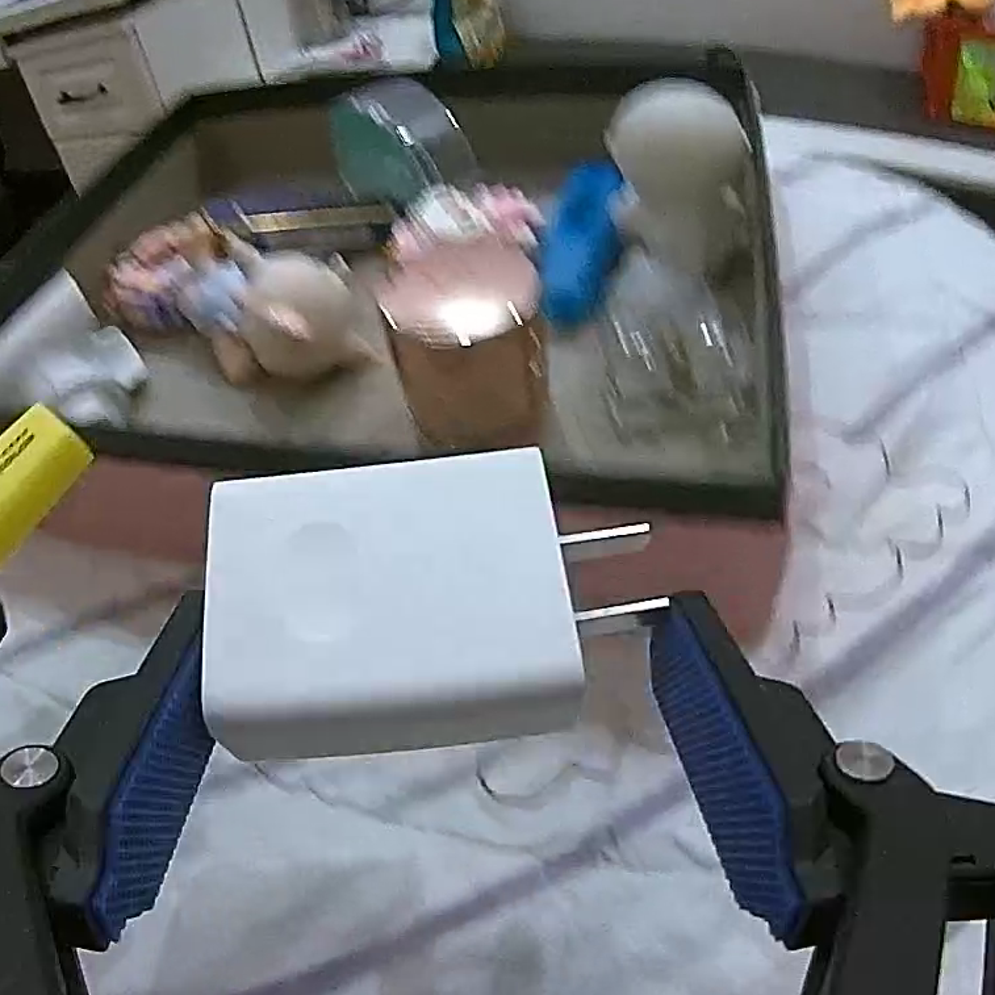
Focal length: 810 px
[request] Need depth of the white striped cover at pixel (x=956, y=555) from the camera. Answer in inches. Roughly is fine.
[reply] It's 7 inches away.
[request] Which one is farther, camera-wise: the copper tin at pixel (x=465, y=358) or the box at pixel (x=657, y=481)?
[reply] The more distant is the copper tin.
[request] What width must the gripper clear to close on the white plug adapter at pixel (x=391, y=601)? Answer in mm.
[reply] Approximately 47 millimetres.
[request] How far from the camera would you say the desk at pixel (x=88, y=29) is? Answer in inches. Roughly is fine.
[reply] Its depth is about 41 inches.
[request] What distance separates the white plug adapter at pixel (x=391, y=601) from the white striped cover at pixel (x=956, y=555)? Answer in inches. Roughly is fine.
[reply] Straight line: 7 inches.
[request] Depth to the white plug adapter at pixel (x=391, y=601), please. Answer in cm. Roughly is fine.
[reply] Somewhere near 10 centimetres.
